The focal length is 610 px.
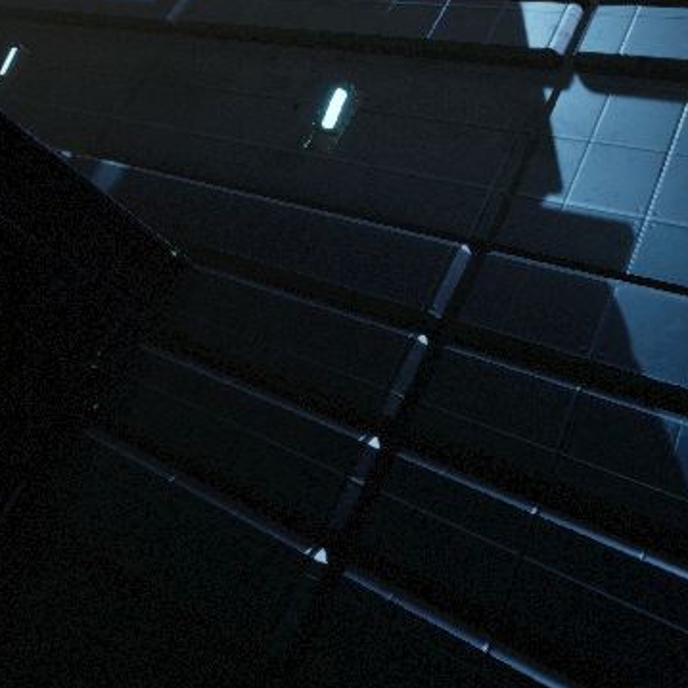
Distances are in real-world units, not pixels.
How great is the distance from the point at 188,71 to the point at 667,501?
8.07 meters

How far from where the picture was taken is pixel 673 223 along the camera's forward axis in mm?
4820

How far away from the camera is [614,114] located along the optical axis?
5499 millimetres

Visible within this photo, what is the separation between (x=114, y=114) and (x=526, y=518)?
786 cm

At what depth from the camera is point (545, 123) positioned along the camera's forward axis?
602 cm

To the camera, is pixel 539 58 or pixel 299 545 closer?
pixel 299 545

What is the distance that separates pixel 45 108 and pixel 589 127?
8.11 metres

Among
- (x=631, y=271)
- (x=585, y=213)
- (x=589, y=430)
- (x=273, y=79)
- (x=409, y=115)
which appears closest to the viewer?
(x=589, y=430)

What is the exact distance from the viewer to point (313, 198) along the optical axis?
22.1 ft

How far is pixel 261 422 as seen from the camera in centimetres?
558

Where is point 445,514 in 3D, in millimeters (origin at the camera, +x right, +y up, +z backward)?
(772, -1237, -4559)

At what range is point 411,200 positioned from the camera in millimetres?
6147

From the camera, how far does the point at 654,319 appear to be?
4.39m

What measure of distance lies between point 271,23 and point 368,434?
588 centimetres

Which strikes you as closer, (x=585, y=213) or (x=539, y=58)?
(x=585, y=213)

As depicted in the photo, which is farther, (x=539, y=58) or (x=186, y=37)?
(x=186, y=37)

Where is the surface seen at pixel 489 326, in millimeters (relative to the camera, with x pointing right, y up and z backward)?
(1227, 147, -4979)

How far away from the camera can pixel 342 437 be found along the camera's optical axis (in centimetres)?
518

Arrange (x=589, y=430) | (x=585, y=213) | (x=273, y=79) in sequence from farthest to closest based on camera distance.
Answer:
(x=273, y=79), (x=585, y=213), (x=589, y=430)

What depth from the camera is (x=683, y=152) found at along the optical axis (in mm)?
5027

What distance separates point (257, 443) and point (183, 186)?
343 cm

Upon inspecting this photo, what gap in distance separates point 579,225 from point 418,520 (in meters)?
2.88

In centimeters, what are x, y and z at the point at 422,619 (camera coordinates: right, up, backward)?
(57, -187, -436)
